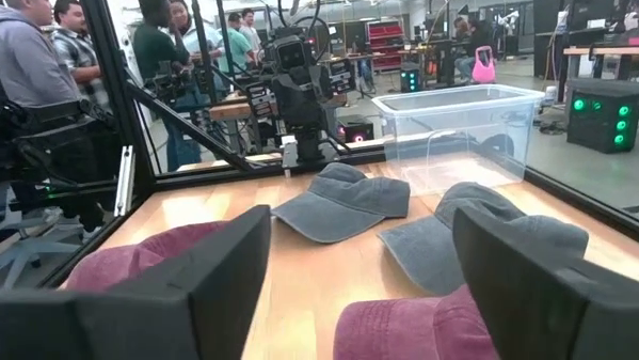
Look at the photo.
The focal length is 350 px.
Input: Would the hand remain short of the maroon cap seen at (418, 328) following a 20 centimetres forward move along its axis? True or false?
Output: False.
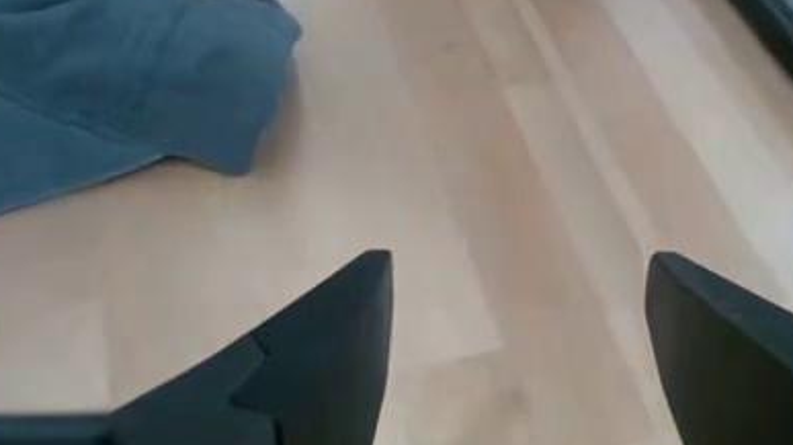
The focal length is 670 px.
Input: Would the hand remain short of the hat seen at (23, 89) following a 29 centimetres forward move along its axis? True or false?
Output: False.
